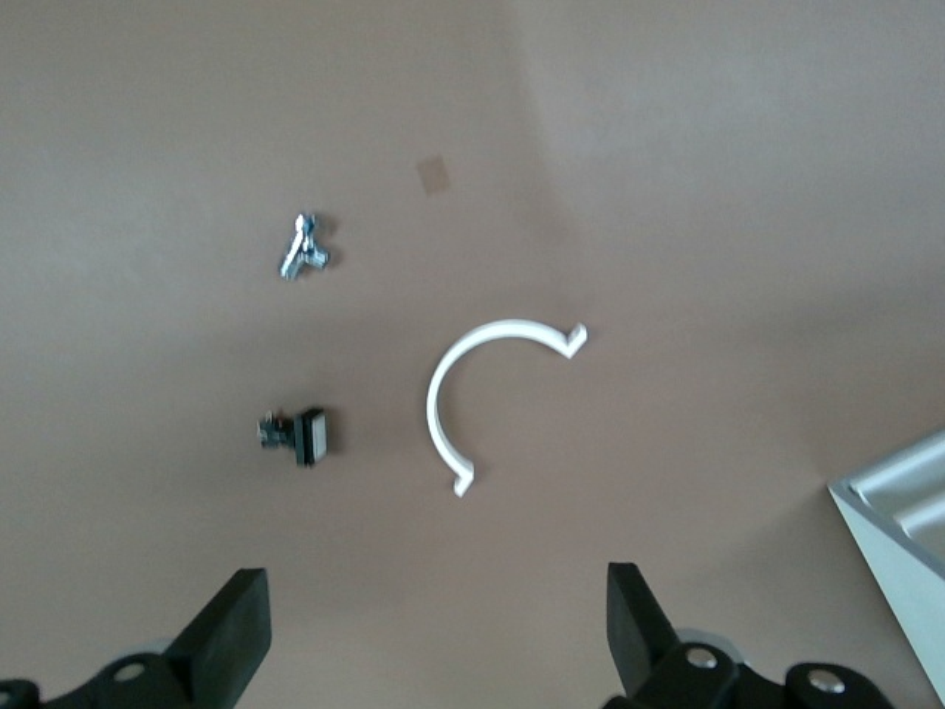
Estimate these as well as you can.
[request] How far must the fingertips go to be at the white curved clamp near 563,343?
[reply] roughly 37.5 cm
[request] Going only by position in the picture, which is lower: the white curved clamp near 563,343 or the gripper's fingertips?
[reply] the gripper's fingertips
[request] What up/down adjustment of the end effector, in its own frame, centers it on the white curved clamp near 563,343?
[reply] 4.7 cm up
